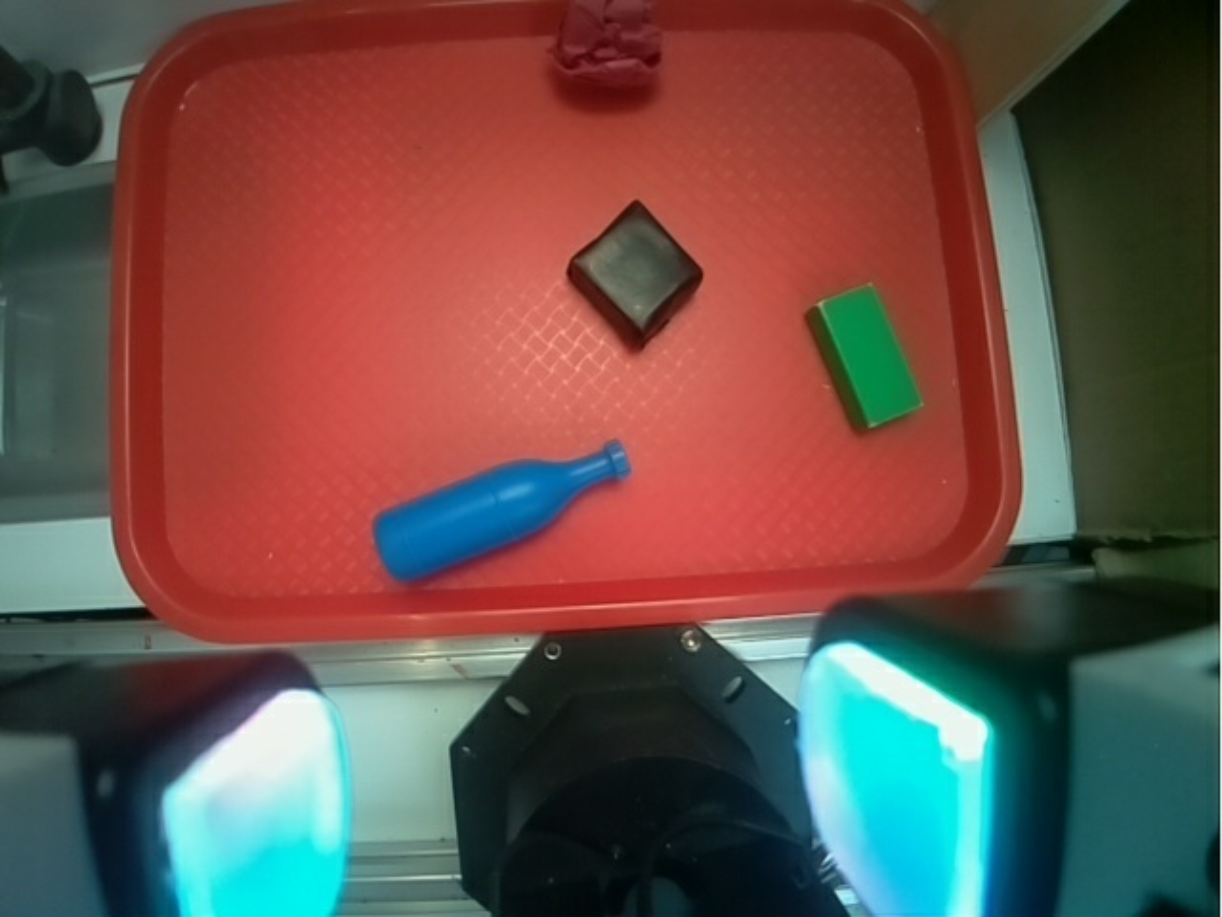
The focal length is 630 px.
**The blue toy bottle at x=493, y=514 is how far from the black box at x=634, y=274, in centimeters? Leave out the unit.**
12.7

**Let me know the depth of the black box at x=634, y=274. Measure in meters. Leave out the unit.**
0.288

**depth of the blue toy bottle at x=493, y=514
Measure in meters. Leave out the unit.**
0.271

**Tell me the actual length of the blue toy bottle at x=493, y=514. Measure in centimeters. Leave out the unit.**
11.7

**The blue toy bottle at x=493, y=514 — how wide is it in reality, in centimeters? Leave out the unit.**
3.4

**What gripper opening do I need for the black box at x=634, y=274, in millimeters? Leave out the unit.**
48

